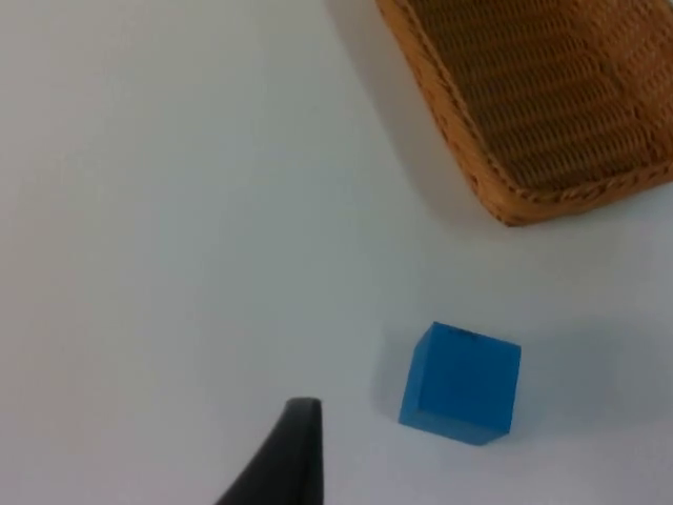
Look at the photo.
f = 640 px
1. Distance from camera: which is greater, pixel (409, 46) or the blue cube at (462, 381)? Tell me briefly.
Pixel (409, 46) lies farther out.
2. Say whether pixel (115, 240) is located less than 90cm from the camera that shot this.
yep
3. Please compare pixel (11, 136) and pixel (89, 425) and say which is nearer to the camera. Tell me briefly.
The nearer one is pixel (89, 425).
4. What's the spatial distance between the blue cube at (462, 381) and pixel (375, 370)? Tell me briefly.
Roughly 6.2cm.
